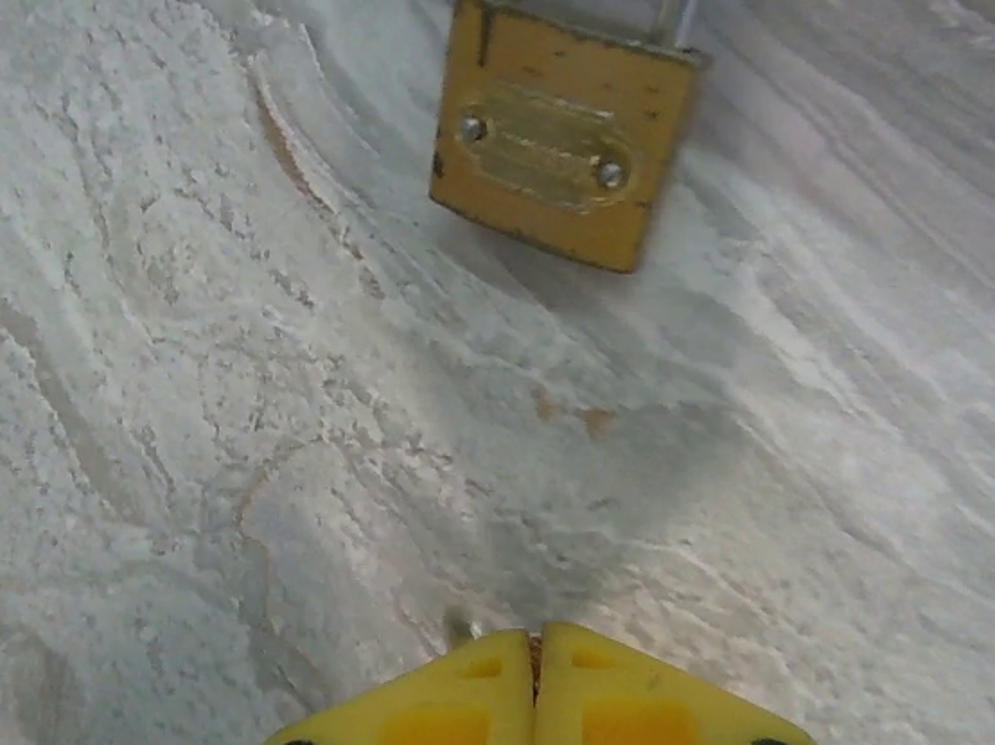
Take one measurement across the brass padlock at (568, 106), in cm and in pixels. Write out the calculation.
True size ≈ 2.9 cm
Endpoints: (442, 88), (684, 123)
Size in pixels = √((684 - 442)² + (123 - 88)²) = 245 px
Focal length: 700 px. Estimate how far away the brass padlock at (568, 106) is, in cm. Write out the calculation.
Depth = focal length × true size / size in pixels = 700 × 2.9 / 245 = 8.3 cm
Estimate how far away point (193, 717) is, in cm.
11.3
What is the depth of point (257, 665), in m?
0.110
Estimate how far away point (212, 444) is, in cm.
11.1
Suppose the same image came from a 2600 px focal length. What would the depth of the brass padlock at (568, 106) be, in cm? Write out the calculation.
Depth = focal length × true size / size in pixels = 2600 × 2.9 / 245 = 30.8 cm
